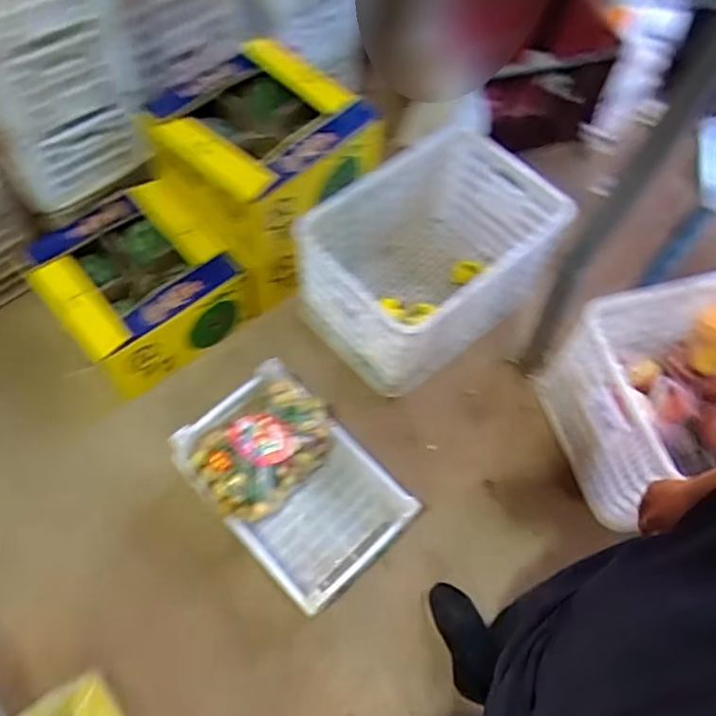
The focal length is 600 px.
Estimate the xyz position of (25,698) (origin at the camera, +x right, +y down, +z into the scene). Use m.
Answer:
(-0.664, 0.679, 1.153)

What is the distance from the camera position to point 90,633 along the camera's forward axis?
1.24 m

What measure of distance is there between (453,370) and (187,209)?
78.7 cm

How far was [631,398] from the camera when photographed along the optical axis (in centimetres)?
128.7

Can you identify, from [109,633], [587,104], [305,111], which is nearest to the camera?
[109,633]

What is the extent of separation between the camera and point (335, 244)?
5.007ft

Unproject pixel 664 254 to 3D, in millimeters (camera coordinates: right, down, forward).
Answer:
(701, -237, 1405)

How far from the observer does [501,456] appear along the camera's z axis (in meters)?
1.49

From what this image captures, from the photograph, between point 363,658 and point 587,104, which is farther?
point 587,104

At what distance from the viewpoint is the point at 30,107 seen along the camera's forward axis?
126.7cm

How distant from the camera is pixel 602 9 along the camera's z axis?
5.877ft

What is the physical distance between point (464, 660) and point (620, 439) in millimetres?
553

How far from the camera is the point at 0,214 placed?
1.45m

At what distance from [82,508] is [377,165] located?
3.697 ft

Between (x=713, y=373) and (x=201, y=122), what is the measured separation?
128.8cm

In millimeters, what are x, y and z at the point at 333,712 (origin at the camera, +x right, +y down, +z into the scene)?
(-51, 739, 1224)

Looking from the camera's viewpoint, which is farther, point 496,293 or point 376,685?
point 496,293

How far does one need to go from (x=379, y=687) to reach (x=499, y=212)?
1184 millimetres

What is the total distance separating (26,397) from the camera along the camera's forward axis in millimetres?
1426

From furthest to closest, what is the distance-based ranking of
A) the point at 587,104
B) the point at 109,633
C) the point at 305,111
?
the point at 587,104 → the point at 305,111 → the point at 109,633

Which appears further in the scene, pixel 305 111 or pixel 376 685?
pixel 305 111

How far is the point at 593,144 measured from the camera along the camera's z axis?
208.2 centimetres

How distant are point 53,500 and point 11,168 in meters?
0.78
